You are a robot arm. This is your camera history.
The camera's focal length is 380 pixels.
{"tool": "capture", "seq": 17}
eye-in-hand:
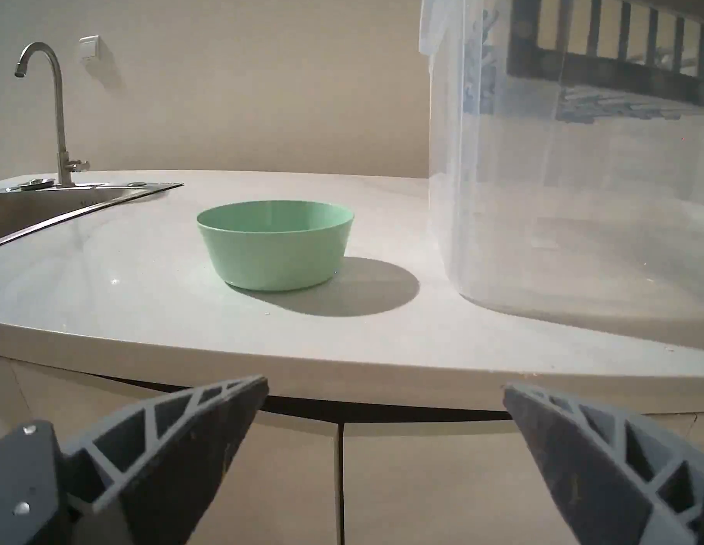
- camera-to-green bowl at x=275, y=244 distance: 24 cm.
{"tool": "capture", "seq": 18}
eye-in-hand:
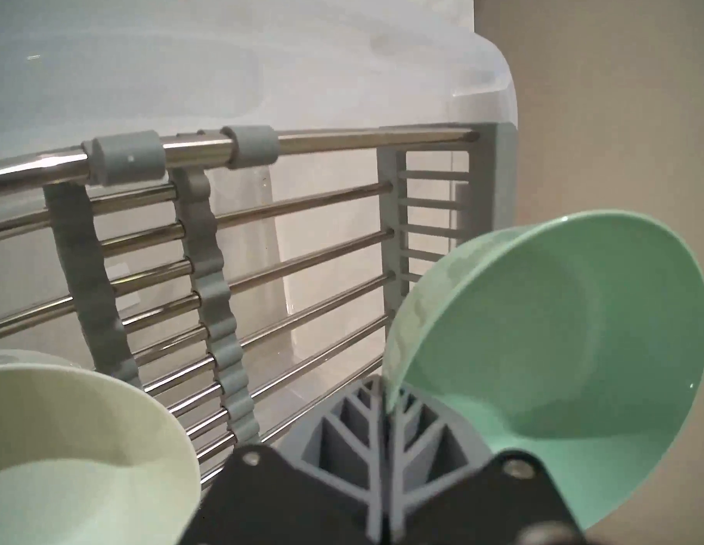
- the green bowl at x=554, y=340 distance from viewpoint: 17 cm.
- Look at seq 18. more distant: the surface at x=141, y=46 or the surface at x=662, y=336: The surface at x=141, y=46.
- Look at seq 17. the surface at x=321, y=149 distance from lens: 116 cm.
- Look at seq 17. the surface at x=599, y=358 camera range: 19 cm.
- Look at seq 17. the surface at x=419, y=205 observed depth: 61 cm.
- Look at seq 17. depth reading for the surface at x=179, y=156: 122 cm.
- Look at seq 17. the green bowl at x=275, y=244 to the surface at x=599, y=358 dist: 20 cm.
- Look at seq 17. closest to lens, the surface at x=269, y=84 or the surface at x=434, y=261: The surface at x=434, y=261.
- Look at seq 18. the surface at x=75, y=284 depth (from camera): 13 cm.
